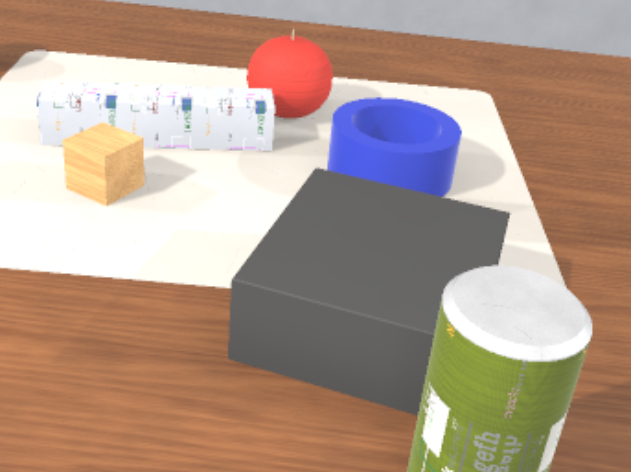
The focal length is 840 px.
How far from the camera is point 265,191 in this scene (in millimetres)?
682

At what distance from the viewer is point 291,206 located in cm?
54.8

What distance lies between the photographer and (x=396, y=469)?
1.468 feet

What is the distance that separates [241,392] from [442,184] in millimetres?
284

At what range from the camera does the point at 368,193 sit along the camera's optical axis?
57.2cm

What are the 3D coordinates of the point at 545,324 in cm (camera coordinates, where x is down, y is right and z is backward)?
(3.8, 9.8, -36.2)

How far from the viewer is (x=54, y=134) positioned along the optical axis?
0.71m

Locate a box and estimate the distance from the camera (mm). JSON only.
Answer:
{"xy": [357, 285], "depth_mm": 480}

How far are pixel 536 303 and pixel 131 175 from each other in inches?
14.90

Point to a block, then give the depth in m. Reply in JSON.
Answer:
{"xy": [103, 164], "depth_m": 0.622}

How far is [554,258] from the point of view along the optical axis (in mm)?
635

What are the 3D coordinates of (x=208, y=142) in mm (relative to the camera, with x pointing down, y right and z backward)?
(-82, -94, -732)

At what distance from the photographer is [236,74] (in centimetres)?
89.0

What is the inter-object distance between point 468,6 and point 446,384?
2.745 feet

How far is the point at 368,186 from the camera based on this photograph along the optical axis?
1.904ft
